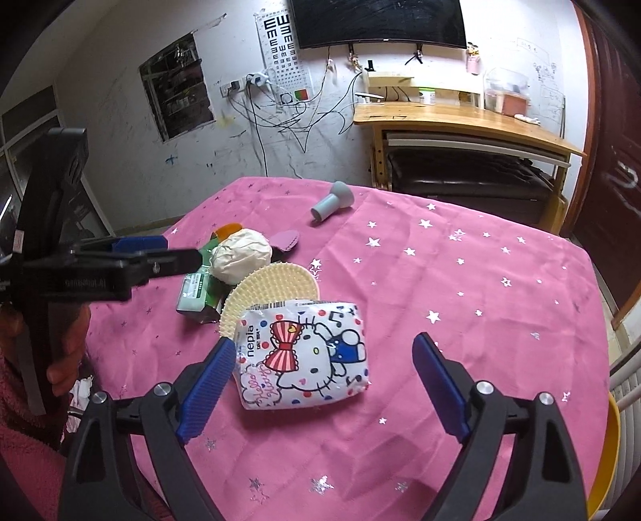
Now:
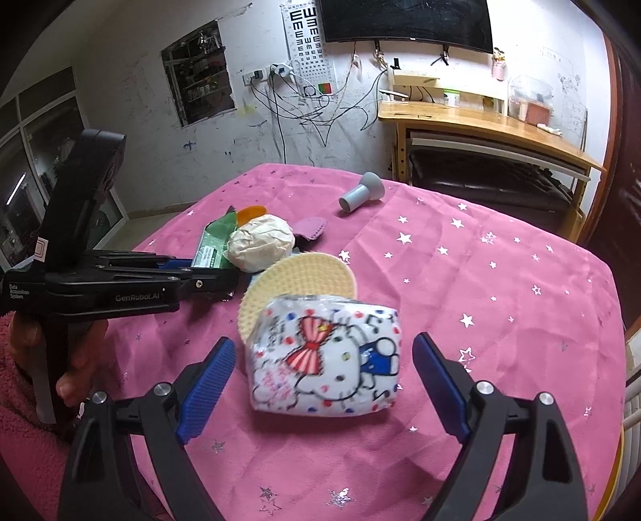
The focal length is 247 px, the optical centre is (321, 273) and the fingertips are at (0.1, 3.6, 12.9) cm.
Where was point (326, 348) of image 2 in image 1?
[298, 346]
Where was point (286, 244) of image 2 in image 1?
[265, 254]
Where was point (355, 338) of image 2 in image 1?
[322, 334]
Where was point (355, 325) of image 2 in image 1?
[320, 323]
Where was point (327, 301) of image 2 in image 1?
[292, 305]
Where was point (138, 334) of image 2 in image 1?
[133, 349]
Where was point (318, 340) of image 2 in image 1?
[290, 340]
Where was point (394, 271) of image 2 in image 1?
[363, 275]
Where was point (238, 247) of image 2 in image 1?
[222, 262]
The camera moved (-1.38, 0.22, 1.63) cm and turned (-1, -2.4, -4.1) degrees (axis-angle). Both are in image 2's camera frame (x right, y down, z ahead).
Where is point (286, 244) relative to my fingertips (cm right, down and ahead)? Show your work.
In image 1: (265, 254)
Lens distortion: too large to triangulate
Depth by eye ≈ 18.4 cm
Right of the camera = (x - centre x) · depth / focal length = (286 - 321) · 18.4 / 247 = -2.6 cm
Down from the camera = (y - centre y) · depth / focal length = (244 - 273) · 18.4 / 247 = -2.2 cm
From the fingertips = (right, down, depth) - fingertips = (-2.6, -2.2, 18.4) - (0.1, 3.6, 12.9) = (-2.7, -5.8, 5.5) cm
Is that point where the fingertips would close? no
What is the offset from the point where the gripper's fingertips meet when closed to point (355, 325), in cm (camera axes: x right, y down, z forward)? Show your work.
In image 1: (320, 323)
Lens distortion: small
With the camera's turn undone = (320, 323) rotated by (1, 2.4, 4.1) degrees = (327, 319)
Parallax in x = 327 - 355 = -28 px
Pixels from centre = 327 - 321 = 6 px
Depth = (focal length · move right - pixels from centre · move ahead) / parallax = (247 · (-1.38) - 6 · 1.63) / (-28) = (-340.86 - 9.78) / (-28) = -350.64 / (-28) = 12.5 cm
Right of the camera = (x - centre x) · depth / focal length = (355 - 321) · 12.5 / 247 = 1.7 cm
Down from the camera = (y - centre y) · depth / focal length = (325 - 273) · 12.5 / 247 = 2.6 cm
From the fingertips = (right, down, depth) - fingertips = (1.7, 2.6, 12.5) - (0.1, 3.6, 12.9) = (1.6, -1.0, -0.4) cm
Is that point where the fingertips would close? maybe
